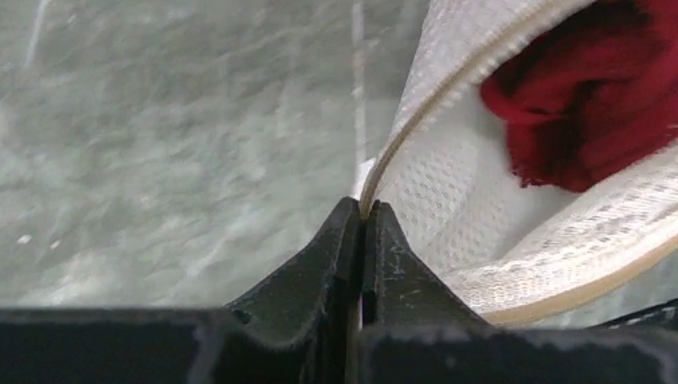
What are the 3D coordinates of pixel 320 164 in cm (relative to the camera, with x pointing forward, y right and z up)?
(28.8, -0.9, 1.4)

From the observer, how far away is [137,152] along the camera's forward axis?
25.4 centimetres

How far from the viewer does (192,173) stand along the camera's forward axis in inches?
10.44

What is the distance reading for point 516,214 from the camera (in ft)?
0.57

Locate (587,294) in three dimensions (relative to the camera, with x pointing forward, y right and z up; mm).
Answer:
(169, 74, -30)

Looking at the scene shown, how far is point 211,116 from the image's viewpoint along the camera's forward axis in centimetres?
26.3

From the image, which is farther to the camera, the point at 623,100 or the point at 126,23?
the point at 126,23

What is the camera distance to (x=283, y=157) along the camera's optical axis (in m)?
0.28

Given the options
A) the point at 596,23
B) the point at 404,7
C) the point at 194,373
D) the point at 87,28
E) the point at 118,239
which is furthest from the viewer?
the point at 404,7

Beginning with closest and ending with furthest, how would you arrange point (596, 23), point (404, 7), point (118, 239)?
point (596, 23)
point (118, 239)
point (404, 7)

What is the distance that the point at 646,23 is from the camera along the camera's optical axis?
14.3cm

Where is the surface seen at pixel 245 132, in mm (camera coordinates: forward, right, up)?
(270, -42, 28)

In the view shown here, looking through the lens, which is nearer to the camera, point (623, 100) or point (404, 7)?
point (623, 100)

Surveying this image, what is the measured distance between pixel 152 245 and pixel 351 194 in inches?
3.82

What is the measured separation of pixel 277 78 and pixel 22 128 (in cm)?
10.5

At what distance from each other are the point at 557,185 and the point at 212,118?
15.5 centimetres

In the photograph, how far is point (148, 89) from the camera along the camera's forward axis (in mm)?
250

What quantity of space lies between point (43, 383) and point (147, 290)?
0.25 metres

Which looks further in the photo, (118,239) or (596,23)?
(118,239)

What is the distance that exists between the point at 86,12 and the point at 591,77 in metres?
0.19

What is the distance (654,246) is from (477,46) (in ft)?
0.32

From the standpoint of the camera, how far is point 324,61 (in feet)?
0.91

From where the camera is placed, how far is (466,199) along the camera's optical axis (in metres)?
0.17
